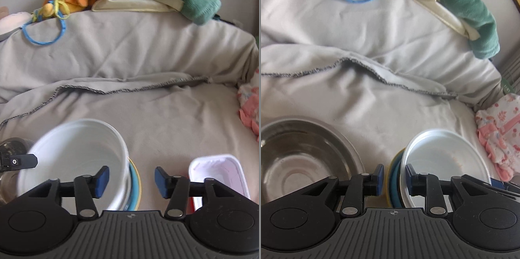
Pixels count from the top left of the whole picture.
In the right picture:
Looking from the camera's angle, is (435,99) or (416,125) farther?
(435,99)

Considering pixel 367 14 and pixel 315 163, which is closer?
pixel 315 163

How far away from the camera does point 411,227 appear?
0.165 ft

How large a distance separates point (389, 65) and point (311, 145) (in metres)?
0.396

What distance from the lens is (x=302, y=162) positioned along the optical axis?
192 mm

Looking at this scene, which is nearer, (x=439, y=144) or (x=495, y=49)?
(x=439, y=144)

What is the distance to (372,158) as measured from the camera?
263 millimetres

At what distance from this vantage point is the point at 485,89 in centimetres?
67.4

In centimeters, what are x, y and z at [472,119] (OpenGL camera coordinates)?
(38.4, 4.7, -62.6)

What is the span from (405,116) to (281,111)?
287mm

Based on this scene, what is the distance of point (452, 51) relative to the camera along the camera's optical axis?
48.3 cm

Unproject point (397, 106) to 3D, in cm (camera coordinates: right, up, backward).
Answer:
(1.7, 6.1, -38.5)

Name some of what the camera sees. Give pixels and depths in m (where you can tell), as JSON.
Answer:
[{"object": "blue plate", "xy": [394, 185]}, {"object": "rumpled grey blanket", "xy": [357, 104], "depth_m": 0.317}, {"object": "round stainless-steel bowl", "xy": [293, 159], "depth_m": 0.185}]

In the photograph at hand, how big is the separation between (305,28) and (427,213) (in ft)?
1.555

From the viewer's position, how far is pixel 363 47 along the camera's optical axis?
403 mm

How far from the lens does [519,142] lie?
499mm

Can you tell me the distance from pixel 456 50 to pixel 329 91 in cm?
48.8

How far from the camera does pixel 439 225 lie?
0.050 m
